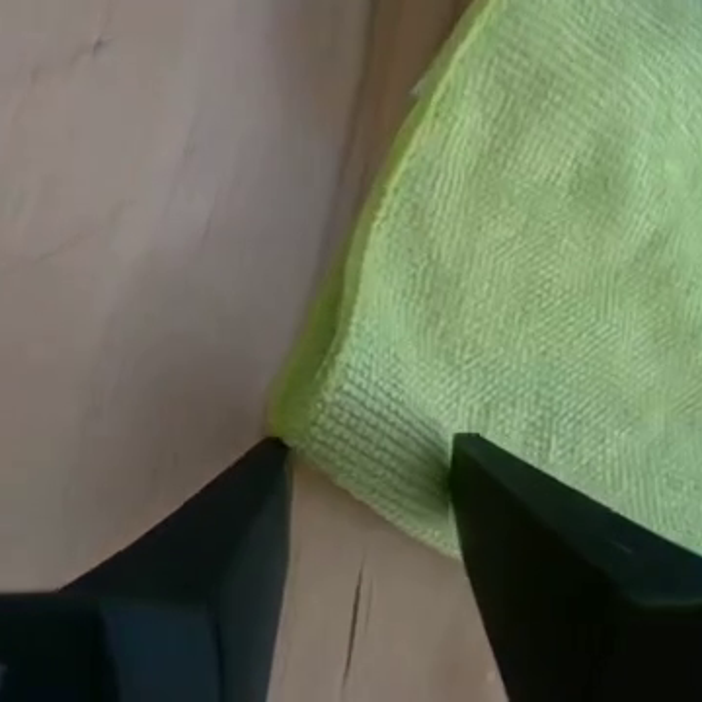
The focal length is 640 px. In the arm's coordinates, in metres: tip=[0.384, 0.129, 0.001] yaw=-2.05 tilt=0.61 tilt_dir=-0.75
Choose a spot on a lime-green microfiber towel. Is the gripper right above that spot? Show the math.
Lime-green microfiber towel: pixel (626, 293)
Going straight down, the gripper lands at: (375, 460)
Offset right in the image ≈ 0.056 m
Offset up in the image ≈ 0.036 m
Image right, in the arm's axes = (cos(yaw), sin(yaw)) = (cos(-2.05), sin(-2.05)) = (-0.461, -0.887)
Image up, in the arm's axes = (-sin(yaw), cos(yaw)) = (0.887, -0.461)
Move = offset right × image right + offset up × image up = 0.056 × (-0.461, -0.887) + 0.036 × (0.887, -0.461) = (0.006, -0.066) m
Goal = tip + move = (0.384, 0.129) + (0.006, -0.066) = (0.390, 0.063) m
Length of the move = √(0.006² + (-0.066)²) = 0.066 m
Lined up (within 0.02 m)? 0.066 ≥ 0.02, so no
